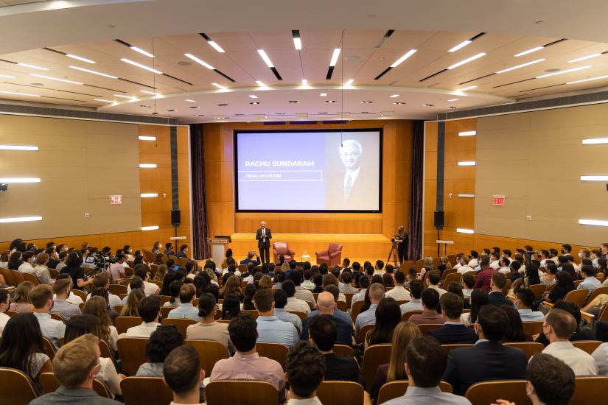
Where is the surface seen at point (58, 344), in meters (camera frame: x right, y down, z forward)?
(-2.35, 1.36, 3.92)

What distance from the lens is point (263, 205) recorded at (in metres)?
16.4

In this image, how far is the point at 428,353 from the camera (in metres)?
2.12

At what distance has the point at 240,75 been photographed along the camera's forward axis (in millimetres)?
9172

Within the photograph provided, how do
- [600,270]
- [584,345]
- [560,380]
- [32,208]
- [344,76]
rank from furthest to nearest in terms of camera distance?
1. [32,208]
2. [344,76]
3. [600,270]
4. [584,345]
5. [560,380]

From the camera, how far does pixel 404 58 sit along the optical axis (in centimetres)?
789

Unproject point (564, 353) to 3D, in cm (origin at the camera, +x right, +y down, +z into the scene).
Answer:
(194, 113, 305)

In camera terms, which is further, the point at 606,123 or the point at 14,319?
the point at 606,123

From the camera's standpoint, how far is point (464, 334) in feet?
12.0

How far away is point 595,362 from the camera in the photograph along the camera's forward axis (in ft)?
10.2

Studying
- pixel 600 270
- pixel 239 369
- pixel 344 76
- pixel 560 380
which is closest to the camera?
pixel 560 380

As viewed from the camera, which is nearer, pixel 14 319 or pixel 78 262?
pixel 14 319

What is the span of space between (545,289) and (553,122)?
21.4 ft

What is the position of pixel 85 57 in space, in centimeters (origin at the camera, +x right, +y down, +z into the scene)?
(-404, -269, 758)

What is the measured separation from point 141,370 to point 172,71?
7.32 m

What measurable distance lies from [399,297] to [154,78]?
23.7 ft

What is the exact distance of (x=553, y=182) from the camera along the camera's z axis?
38.1 feet

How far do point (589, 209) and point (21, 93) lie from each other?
15.3 m

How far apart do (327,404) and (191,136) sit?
1480cm

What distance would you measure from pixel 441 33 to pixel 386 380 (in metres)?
5.53

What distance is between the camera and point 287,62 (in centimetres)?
816

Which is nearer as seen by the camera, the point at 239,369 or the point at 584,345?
the point at 239,369

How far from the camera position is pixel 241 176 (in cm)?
1644
